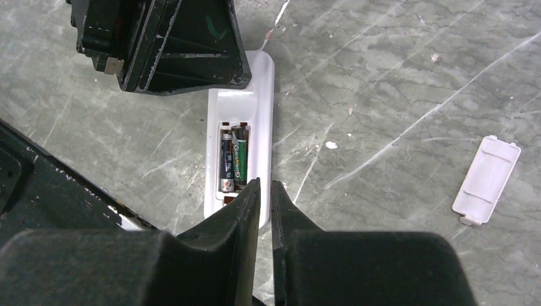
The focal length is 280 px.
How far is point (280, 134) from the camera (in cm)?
21.4
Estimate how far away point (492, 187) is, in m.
0.185
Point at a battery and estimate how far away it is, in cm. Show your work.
Pixel: (226, 159)
Edges: (226, 131), (226, 192)
Size in the image = 192 - 131 = 61 px
Physical size ~ 4.4 cm
Depth = focal length * physical size / size in the image = 280 * 4.4 / 61 = 20.2 cm
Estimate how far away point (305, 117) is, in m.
0.210
